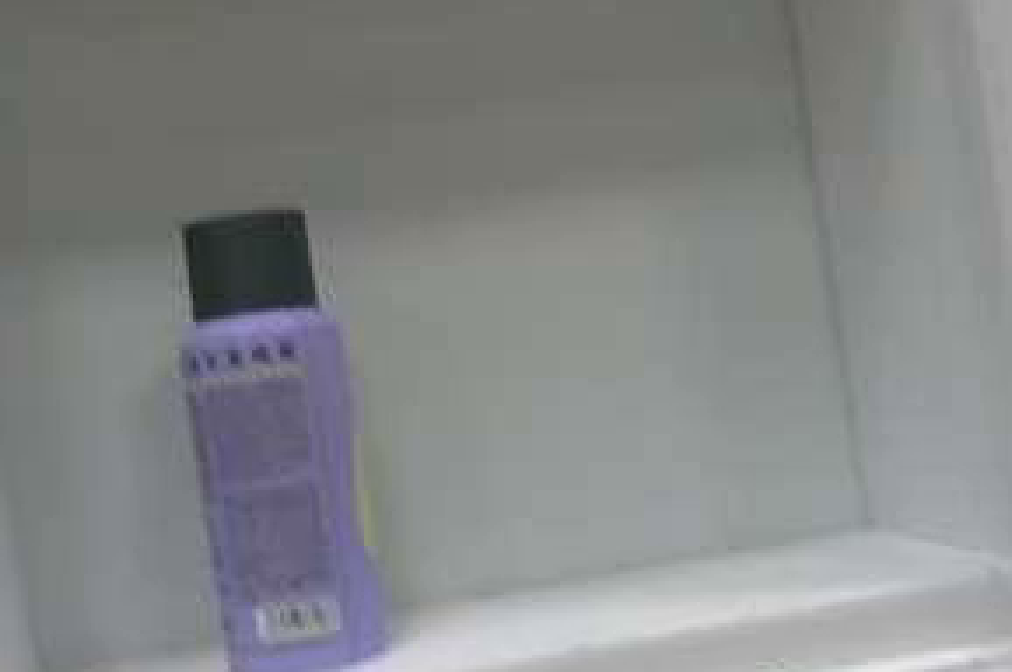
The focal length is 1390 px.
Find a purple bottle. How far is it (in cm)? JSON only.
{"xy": [267, 362], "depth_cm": 35.8}
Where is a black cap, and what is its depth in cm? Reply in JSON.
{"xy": [243, 257], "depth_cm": 36.5}
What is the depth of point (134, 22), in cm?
42.3
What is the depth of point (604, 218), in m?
0.441
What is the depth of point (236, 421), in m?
0.359
